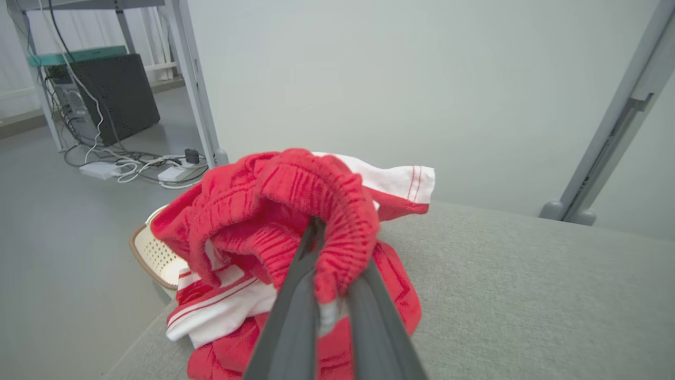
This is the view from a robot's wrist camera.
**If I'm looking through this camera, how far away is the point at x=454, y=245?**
30.0 cm.

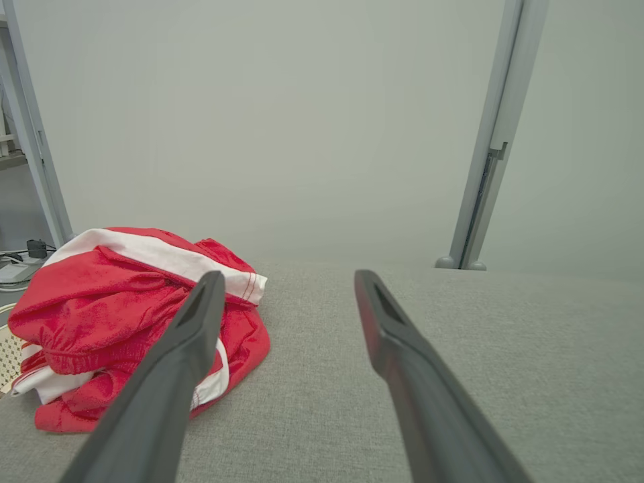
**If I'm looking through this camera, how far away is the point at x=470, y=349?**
30.6 cm.

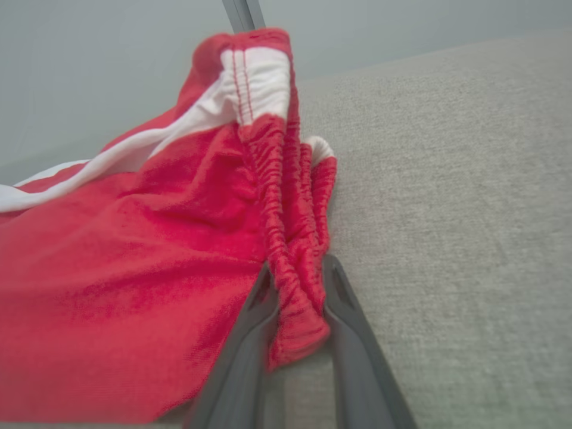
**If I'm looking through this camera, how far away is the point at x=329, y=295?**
7.8 cm.

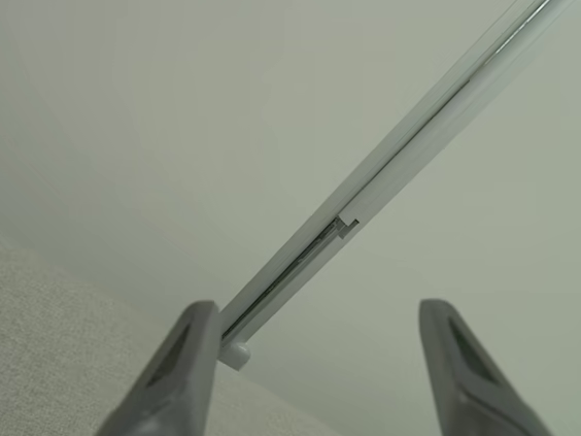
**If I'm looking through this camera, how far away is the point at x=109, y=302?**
42.3 cm.

